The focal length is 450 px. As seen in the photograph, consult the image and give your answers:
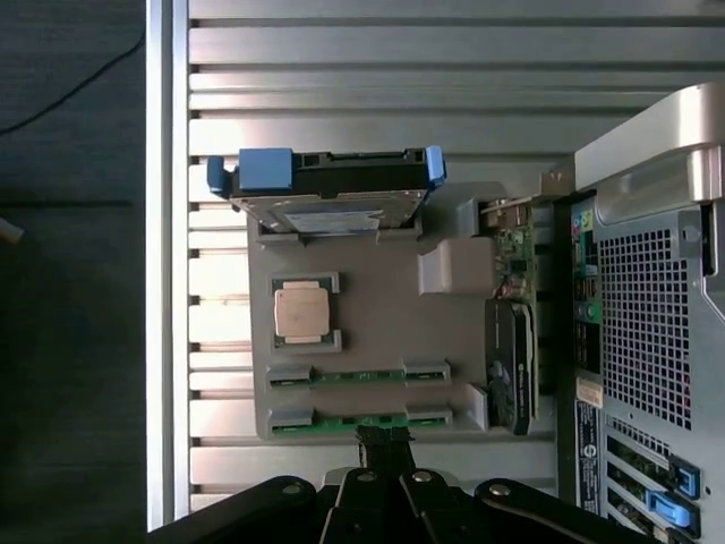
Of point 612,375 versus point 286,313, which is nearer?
point 612,375

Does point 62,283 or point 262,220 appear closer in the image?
point 262,220

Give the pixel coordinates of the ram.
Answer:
(357, 419)

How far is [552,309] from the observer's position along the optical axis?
37.6 centimetres

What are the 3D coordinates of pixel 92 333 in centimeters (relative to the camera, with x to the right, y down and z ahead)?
(-74.1, 15.6, 121.7)

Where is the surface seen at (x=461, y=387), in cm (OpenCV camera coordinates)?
(8.3, 9.1, 36.9)

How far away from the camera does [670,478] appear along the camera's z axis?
251mm

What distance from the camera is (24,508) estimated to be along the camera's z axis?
120.0cm

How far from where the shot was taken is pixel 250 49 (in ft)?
1.269

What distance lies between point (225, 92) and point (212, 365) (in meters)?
0.236

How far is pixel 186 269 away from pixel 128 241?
3.246 feet

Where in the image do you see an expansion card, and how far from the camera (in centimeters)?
(510, 339), 30.4 centimeters

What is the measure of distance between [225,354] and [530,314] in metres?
0.245

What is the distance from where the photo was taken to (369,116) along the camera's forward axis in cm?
38.4

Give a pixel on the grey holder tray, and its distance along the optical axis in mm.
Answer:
(453, 272), 236 mm

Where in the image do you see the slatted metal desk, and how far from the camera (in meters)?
(398,67), 0.387 meters

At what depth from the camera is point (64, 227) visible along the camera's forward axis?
1.233m

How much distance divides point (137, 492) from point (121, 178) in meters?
0.862

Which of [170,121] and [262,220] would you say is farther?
[170,121]

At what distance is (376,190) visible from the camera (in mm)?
226

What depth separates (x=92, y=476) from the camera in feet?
3.934

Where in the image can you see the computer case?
(657,317)
